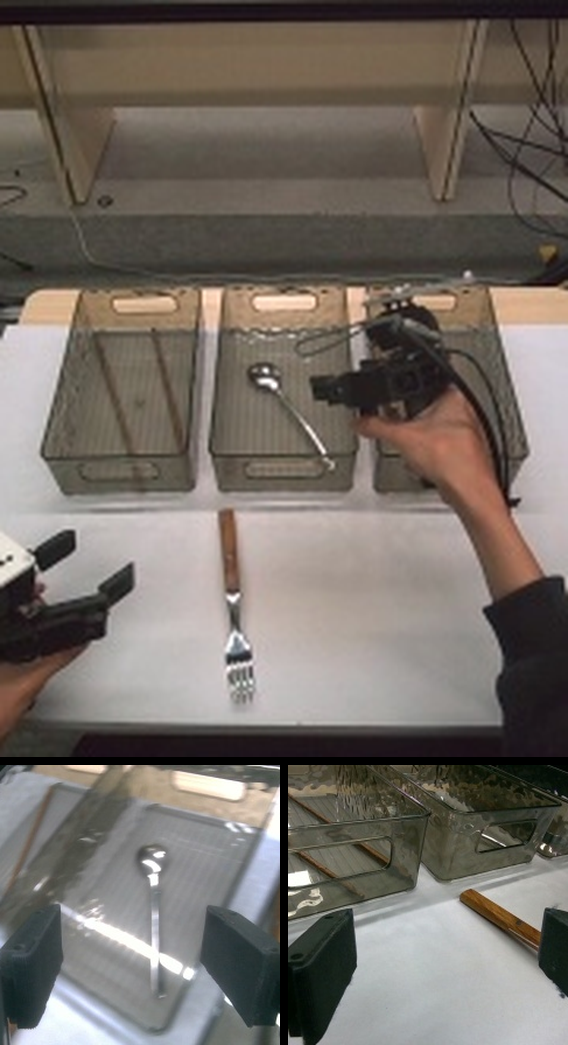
Give me the difference in range between the surface at (99, 839) and the surface at (20, 958), the first being farther.
The surface at (99, 839) is farther by 219 millimeters.
depth check: the surface at (222, 974) vs the metal spoon at (152, 910), which is farther
The metal spoon at (152, 910) is more distant.
Which one is farther, camera-wise: the surface at (25, 997) or the surface at (233, 894)?
The surface at (233, 894), I'd say.
